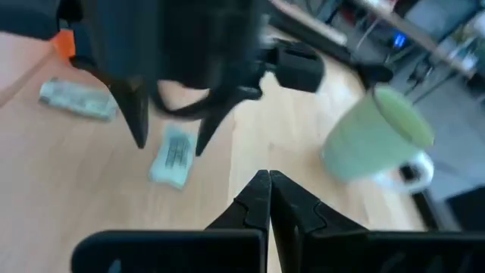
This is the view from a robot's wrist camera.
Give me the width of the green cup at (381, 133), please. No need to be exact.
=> 3 inches
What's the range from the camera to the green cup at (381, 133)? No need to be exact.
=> 10 inches
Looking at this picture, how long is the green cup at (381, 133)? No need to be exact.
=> 5 inches
